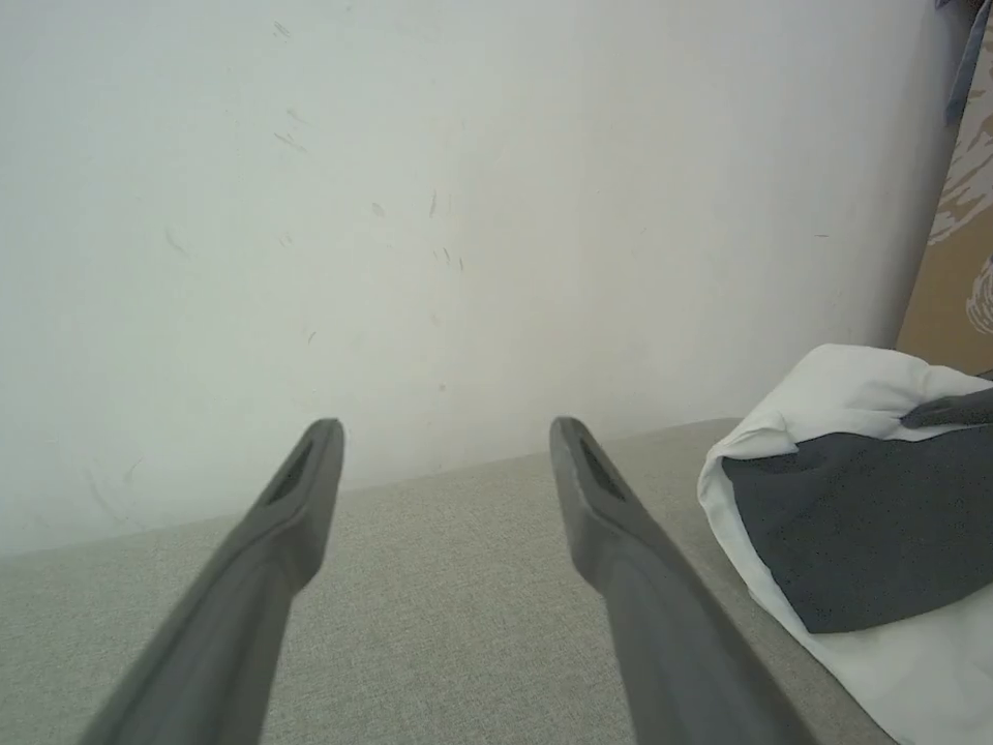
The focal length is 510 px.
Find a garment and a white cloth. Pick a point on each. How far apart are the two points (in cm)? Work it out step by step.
Garment: pixel (894, 524), depth: about 26.9 cm
White cloth: pixel (971, 674), depth: about 23.5 cm
Difference in the image plane: about 6.8 cm
Depth difference = 26.9 - 23.5 = 3.4 cm
Distance = sqrt(difference in the image plane^2 + depth difference^2) = sqrt(6.8^2 + 3.4^2) = 7.6 cm
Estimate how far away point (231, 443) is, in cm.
55.3
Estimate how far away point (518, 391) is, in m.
0.675
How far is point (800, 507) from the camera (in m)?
0.294
